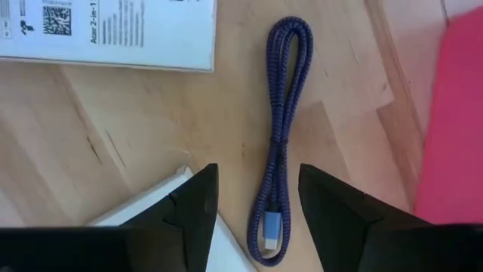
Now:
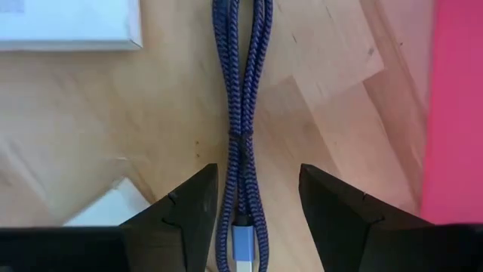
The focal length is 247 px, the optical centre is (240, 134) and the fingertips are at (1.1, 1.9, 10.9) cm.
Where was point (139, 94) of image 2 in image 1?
[205, 106]
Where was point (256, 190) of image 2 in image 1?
[286, 185]
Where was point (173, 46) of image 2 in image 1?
[235, 73]
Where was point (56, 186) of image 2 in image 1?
[135, 168]
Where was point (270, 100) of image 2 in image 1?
[303, 118]
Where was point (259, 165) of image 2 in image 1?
[290, 167]
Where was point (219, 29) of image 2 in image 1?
[272, 64]
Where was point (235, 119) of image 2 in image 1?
[276, 130]
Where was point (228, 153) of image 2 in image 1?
[268, 155]
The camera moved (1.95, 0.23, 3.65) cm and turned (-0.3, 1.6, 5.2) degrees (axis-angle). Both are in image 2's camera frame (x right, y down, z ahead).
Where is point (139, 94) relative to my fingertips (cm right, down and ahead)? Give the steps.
Match in image 1: (205, 106)
Lens distortion: small
Without the rotation = (205, 106) rotated by (0.3, -1.6, -5.2) degrees = (195, 108)
Shift in x = 195 - 139 = 56 px
Pixels from centre = 195 - 240 = -45 px
Depth = (focal length · move right - pixels from centre · move ahead) / shift = (247 · 1.95 - (-45) · 3.65) / 56 = (481.65 - (-164.25)) / 56 = 645.9 / 56 = 11.5 cm
Right of the camera = (x - centre x) · depth / focal length = (139 - 240) · 11.5 / 247 = -4.7 cm
Down from the camera = (y - centre y) · depth / focal length = (94 - 134) · 11.5 / 247 = -1.9 cm
Offset = (right, down, depth) - fingertips = (-4.7, -1.9, 11.5) - (1.1, 1.9, 10.9) = (-5.8, -3.8, 0.6) cm
If I closed now, would that point be between the fingertips? no
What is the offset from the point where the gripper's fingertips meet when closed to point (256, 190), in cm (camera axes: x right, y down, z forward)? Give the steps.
Match in image 1: (286, 185)
Lens distortion: small
Without the rotation = (286, 185) rotated by (0.3, -1.6, -5.2) degrees = (283, 179)
Shift in x = 283 - 256 = 27 px
Pixels from centre = 283 - 240 = 43 px
Depth = (focal length · move right - pixels from centre · move ahead) / shift = (247 · 1.95 - 43 · 3.65) / 27 = (481.65 - 156.95) / 27 = 324.7 / 27 = 12.0 cm
Right of the camera = (x - centre x) · depth / focal length = (256 - 240) · 12.0 / 247 = 0.8 cm
Down from the camera = (y - centre y) · depth / focal length = (190 - 134) · 12.0 / 247 = 2.7 cm
Offset = (right, down, depth) - fingertips = (0.8, 2.7, 12.0) - (1.1, 1.9, 10.9) = (-0.3, 0.8, 1.1) cm
If I closed now, would that point be between the fingertips? maybe
